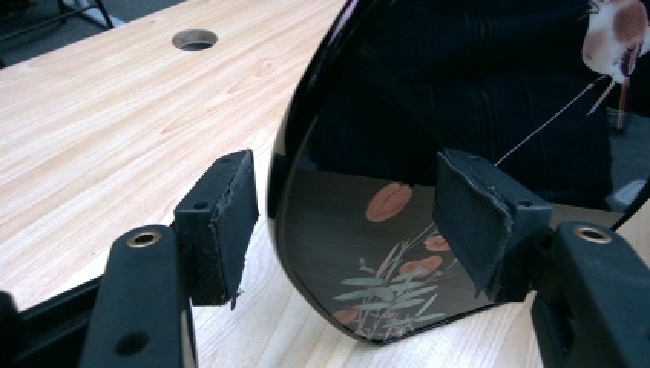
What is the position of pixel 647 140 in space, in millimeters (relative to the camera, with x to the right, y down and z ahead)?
(122, -17, 125)

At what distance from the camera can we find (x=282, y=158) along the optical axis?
10.4 centimetres

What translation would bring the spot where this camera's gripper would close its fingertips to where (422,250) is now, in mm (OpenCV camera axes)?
(35, 31, 26)

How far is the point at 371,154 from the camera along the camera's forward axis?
10.9 cm

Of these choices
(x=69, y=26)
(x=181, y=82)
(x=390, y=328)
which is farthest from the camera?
(x=69, y=26)

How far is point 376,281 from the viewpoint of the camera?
14.2 cm

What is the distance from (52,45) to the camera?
1.405 m

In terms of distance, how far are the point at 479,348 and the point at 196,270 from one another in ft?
0.583

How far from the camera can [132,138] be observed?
269mm

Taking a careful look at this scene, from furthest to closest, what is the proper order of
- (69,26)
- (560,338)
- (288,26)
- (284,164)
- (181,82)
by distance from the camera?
(69,26) > (288,26) > (181,82) > (284,164) > (560,338)

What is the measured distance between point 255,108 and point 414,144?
8.98 inches

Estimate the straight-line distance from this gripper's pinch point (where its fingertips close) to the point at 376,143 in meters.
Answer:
0.015

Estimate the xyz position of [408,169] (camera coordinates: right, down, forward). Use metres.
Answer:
(0.026, -0.005, 0.104)

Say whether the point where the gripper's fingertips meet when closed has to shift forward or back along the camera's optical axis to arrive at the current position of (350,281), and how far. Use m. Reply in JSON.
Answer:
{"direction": "forward", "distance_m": 0.026}

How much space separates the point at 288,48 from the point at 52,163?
251 millimetres

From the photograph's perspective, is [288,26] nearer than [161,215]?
No

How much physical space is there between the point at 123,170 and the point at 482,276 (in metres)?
0.253

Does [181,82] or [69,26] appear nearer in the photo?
[181,82]

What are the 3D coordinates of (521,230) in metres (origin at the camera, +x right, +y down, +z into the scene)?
(0.044, 0.010, 0.074)

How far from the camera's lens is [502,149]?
0.126 m

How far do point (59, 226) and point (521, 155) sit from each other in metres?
0.267

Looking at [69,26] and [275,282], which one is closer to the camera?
[275,282]

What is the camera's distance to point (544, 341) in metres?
0.067

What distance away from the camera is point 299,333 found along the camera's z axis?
185mm

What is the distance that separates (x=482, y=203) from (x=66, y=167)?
11.13 inches

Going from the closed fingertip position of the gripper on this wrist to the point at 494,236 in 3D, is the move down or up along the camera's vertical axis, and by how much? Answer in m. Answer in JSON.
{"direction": "down", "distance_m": 0.017}

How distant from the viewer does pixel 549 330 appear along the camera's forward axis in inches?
2.60
